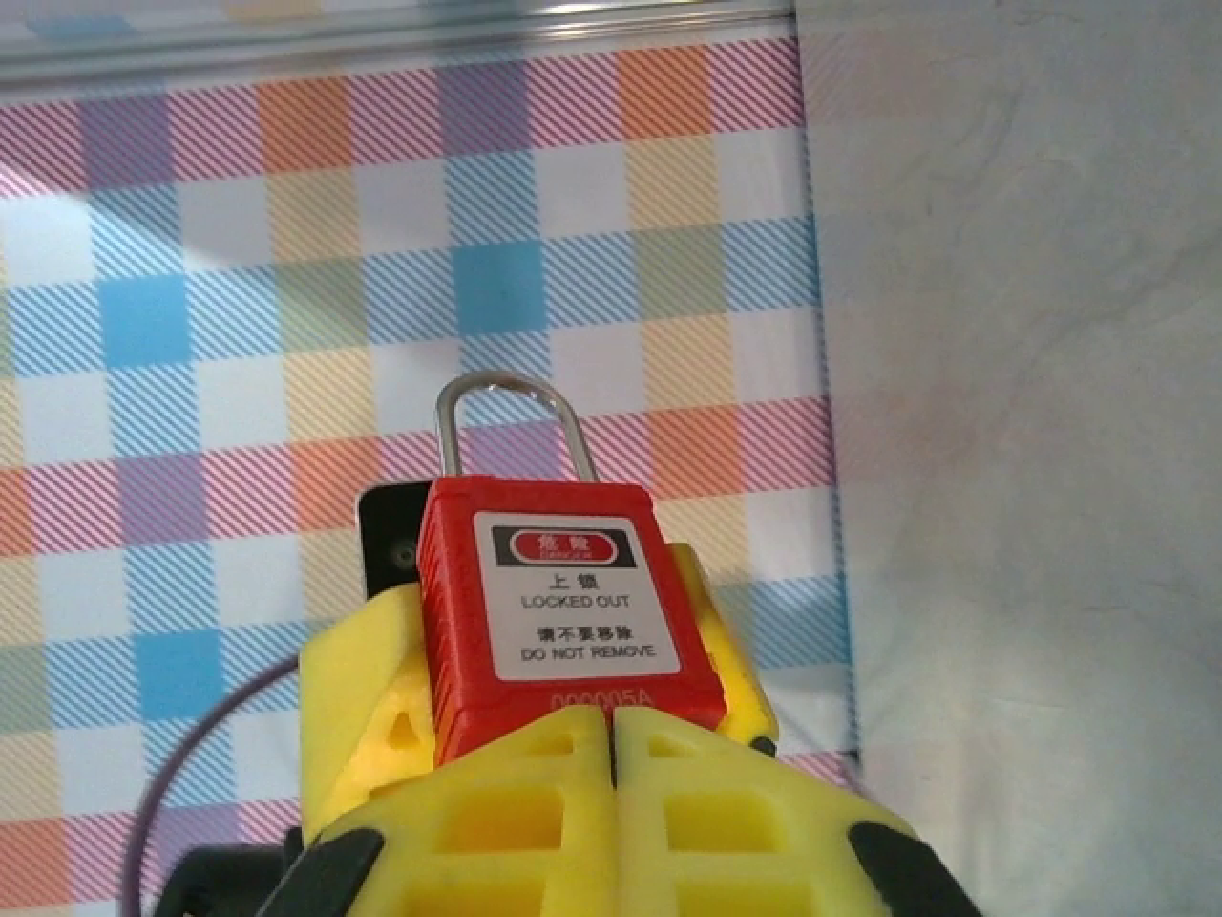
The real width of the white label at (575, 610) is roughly 26 millimetres.
